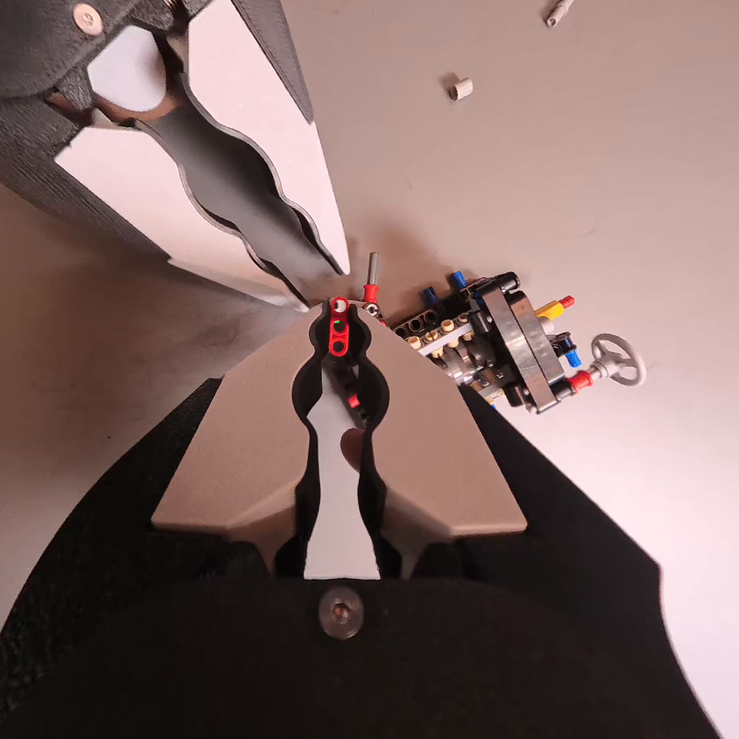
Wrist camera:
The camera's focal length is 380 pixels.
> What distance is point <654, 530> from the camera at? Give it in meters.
About 0.221 m
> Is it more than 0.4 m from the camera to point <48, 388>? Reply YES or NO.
NO
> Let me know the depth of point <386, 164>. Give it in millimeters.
About 184 mm
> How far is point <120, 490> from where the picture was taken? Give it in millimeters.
About 67 mm
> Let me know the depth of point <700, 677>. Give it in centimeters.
About 23.4 cm
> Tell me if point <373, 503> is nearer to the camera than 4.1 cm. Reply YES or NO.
NO
